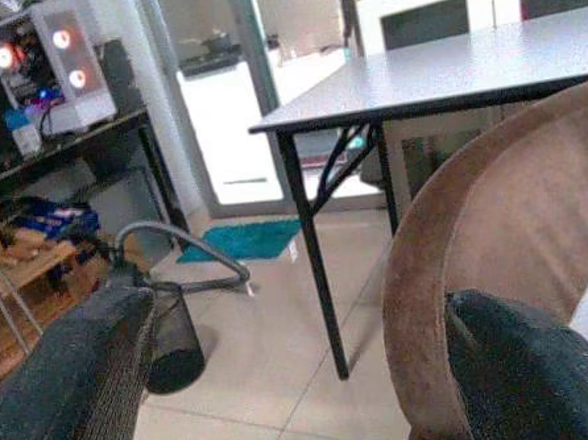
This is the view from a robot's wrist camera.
1. What's the camera's distance to the surface at column 344, row 348?
a. 56.5 inches
b. 23.6 inches
c. 87.4 inches
d. 36.5 inches
a
2. What's the front-to-back distance from the surface at column 136, row 358 to the surface at column 506, row 274, relative to the camera?
a. 14.1 inches
b. 22.0 inches
b
3. How far are the surface at column 517, row 266 and the surface at column 344, row 348 from each other?
a. 15.7 inches
b. 33.3 inches
b
4. Report the point-to-point distance between the surface at column 136, row 358 and the surface at column 574, row 117.
a. 62.7 inches
b. 14.1 inches
c. 29.7 inches
c
